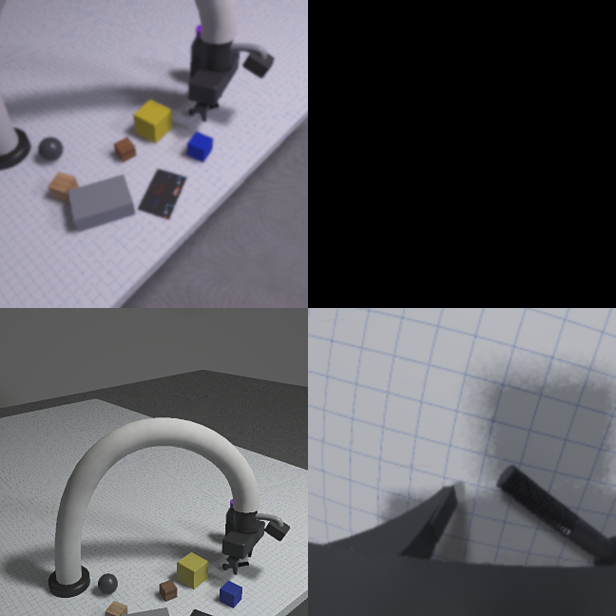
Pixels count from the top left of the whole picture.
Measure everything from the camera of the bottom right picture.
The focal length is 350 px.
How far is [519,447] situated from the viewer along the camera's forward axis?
121 mm

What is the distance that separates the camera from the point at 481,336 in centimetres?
10.8

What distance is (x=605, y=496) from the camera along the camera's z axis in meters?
0.123

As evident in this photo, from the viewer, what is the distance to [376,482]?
0.455 feet

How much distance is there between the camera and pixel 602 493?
12.3 cm

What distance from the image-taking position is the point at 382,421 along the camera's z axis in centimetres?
12.7

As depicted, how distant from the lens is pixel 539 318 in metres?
0.101
